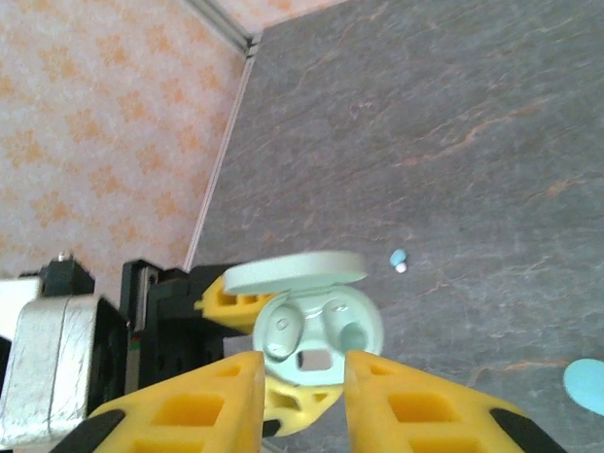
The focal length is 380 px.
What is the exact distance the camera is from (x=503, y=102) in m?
0.438

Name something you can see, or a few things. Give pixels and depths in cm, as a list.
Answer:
- case (319,331): 16.2 cm

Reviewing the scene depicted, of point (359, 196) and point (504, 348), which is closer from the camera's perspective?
point (504, 348)

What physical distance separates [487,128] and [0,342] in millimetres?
474

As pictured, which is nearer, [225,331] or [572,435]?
[225,331]

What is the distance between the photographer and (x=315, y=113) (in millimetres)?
618

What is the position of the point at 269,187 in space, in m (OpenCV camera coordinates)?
(-0.053, -0.065, 0.630)

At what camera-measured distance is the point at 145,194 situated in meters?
0.712

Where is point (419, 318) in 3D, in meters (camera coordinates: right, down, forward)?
(0.131, 0.102, 0.423)

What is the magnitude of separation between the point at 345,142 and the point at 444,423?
1.728ft

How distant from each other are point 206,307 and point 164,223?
2.012 feet

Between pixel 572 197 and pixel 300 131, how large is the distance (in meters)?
0.394

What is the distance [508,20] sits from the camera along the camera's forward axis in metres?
0.465

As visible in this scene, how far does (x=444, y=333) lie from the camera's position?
402mm

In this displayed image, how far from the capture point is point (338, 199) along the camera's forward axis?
0.537 metres

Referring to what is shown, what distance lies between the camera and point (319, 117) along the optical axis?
60.9 centimetres

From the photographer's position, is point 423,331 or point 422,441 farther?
point 423,331

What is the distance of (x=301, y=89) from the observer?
657mm
